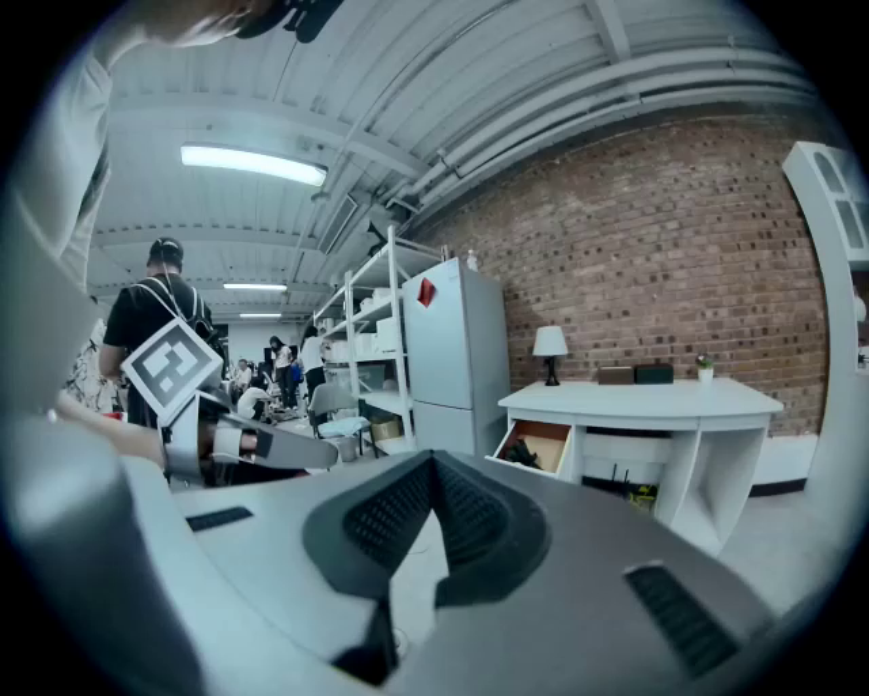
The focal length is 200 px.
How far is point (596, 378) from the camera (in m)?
1.109
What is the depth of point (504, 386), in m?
1.409
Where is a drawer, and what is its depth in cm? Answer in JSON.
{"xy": [547, 441], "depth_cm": 91.1}
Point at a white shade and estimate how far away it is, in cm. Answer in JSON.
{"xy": [550, 337], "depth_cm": 113.6}
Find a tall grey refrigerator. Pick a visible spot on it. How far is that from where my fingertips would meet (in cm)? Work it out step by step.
Where the fingertips would meet: at (424, 443), depth ≈ 10.7 cm
Tall grey refrigerator: at (456, 332), depth ≈ 112.5 cm
Forward = object depth − fingertip depth = 112.5 − 10.7 = 101.8 cm
Right of the fingertips ≈ 11.5 cm
Down from the fingertips ≈ -13.5 cm
Straight-line distance = √(forward² + right² + down²) = √(101.8² + 11.5² + (-13.5)²) = 103.3 cm
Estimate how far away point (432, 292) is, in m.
1.234
